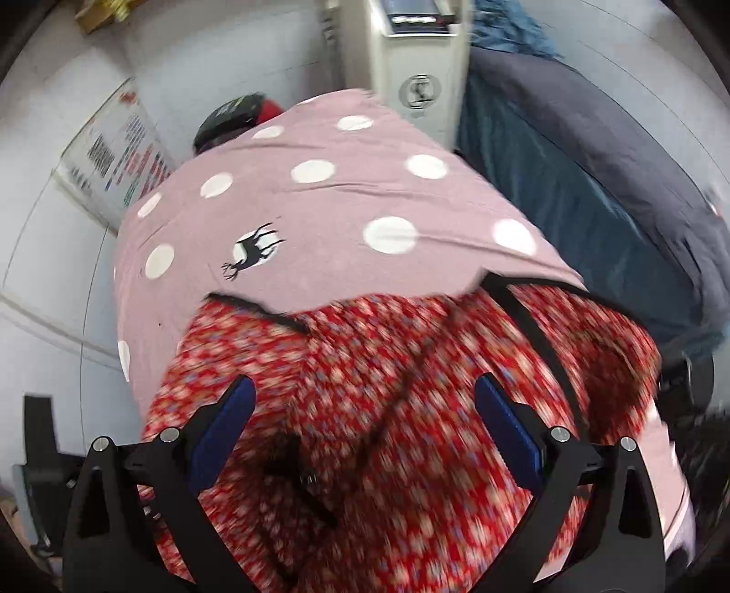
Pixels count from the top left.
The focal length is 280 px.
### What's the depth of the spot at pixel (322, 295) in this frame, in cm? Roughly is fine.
33 cm.

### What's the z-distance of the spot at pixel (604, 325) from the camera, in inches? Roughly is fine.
10 in.

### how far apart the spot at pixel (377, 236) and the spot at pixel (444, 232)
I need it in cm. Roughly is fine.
9 cm.

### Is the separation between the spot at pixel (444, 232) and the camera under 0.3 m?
No.

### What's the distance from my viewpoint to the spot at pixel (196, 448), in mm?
64 mm.

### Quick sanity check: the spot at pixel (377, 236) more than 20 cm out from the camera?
Yes.

